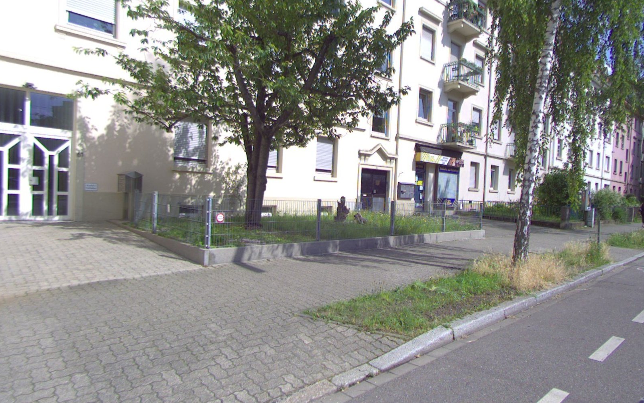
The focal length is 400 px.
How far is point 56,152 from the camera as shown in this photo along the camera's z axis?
1054 centimetres

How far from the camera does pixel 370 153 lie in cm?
1829

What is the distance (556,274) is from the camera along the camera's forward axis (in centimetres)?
719

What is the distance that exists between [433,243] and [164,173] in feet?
26.7

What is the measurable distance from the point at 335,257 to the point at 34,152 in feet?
26.5

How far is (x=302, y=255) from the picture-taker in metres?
7.96

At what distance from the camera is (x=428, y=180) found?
21546mm

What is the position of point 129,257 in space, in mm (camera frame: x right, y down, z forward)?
(-3239, 919, 6836)

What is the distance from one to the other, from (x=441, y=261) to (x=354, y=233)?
2.12 m

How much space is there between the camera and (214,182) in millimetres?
13305

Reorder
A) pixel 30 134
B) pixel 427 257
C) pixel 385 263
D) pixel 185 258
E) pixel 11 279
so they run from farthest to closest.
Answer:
1. pixel 30 134
2. pixel 427 257
3. pixel 385 263
4. pixel 185 258
5. pixel 11 279

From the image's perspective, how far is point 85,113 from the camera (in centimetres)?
1075

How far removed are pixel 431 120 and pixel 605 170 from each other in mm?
34713

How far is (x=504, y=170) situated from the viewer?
2734 cm

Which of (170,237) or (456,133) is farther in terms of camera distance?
(456,133)

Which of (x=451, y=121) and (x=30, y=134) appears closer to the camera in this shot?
(x=30, y=134)

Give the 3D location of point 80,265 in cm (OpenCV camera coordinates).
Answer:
(-367, 93, 619)

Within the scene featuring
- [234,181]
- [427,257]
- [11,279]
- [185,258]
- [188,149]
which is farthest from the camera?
[234,181]

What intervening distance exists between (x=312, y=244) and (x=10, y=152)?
25.5 ft

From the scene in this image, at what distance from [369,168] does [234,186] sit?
23.8ft

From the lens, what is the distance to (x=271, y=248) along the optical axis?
7.64m

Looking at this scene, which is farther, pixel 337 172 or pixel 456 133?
pixel 456 133

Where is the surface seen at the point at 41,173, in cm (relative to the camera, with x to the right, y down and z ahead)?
(-709, -69, 1032)
